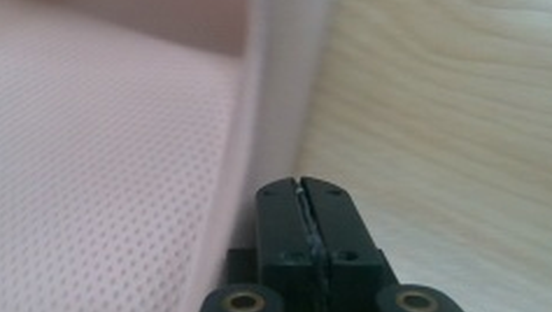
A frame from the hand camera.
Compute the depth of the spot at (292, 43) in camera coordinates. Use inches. around 5.9 inches
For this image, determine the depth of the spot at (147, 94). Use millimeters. around 146 millimeters
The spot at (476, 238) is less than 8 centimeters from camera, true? no
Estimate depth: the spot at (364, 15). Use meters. around 0.163 meters
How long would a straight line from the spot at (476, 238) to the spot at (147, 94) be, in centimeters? around 9.6 centimeters
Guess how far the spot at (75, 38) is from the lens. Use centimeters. around 16.4 centimeters
